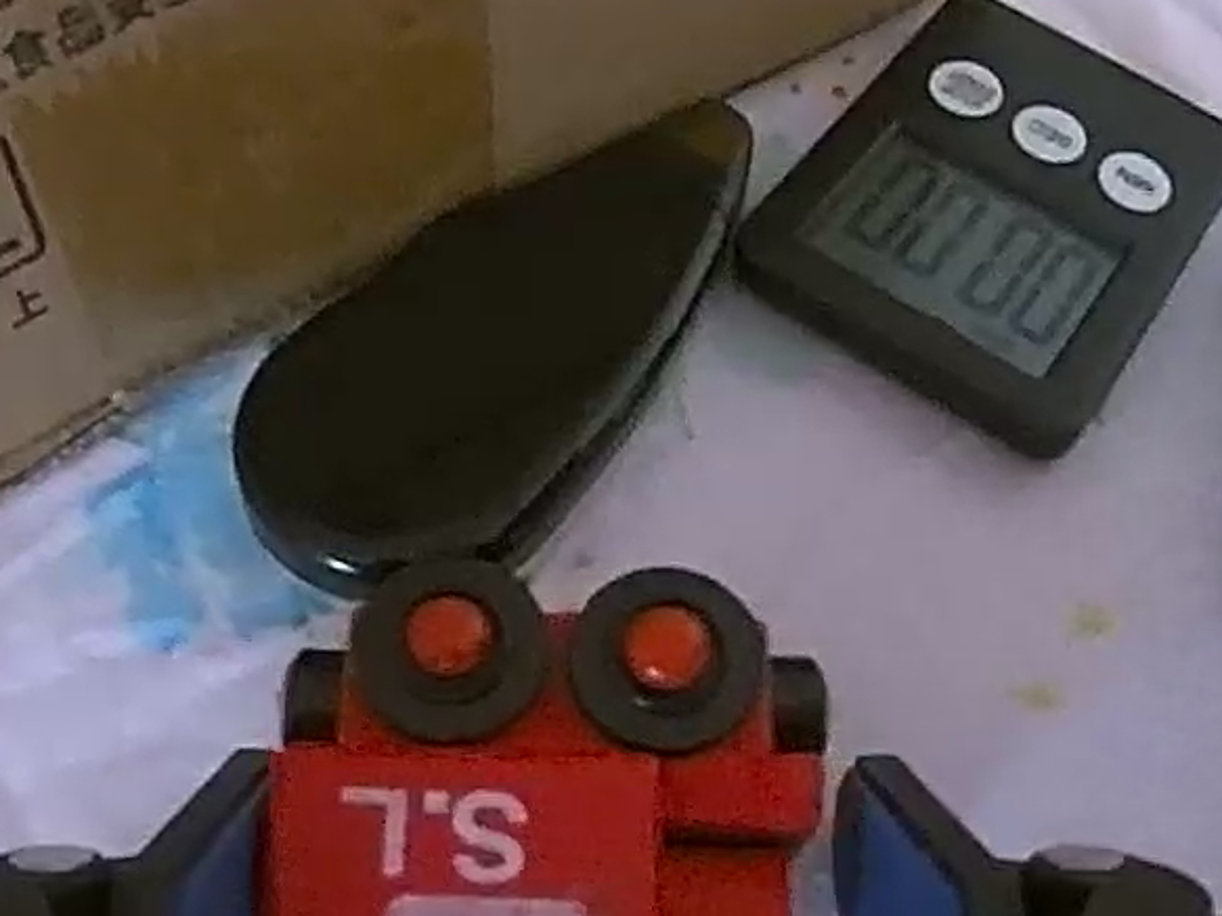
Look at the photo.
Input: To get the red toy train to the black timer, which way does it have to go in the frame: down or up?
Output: up
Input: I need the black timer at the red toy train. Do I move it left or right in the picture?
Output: left
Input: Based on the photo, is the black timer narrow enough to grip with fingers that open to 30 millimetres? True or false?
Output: false
